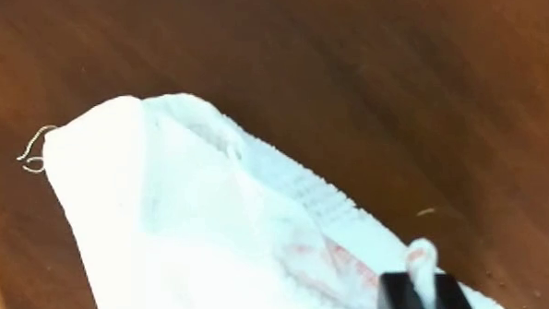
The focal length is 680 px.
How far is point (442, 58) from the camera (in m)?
0.25
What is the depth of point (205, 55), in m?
0.27
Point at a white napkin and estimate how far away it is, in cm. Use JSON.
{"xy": [233, 252], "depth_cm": 25.6}
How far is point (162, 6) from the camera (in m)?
0.27
